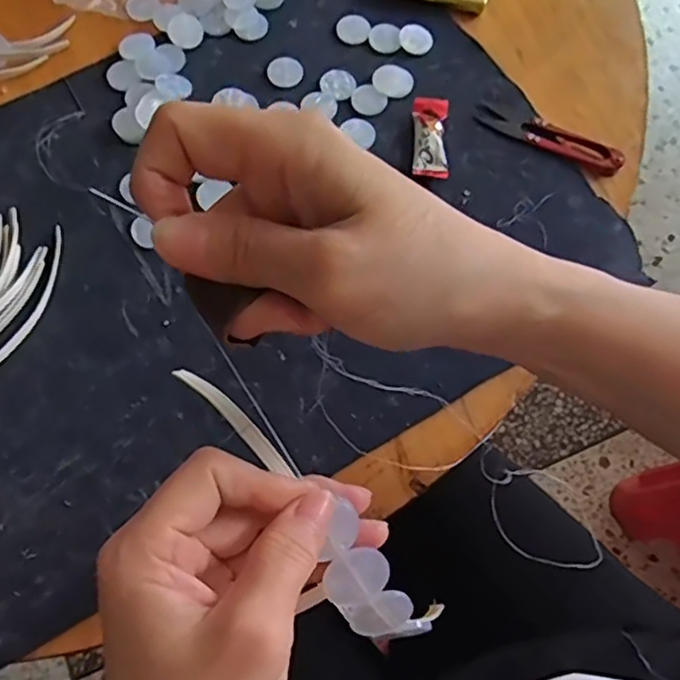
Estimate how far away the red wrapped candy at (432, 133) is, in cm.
44.2
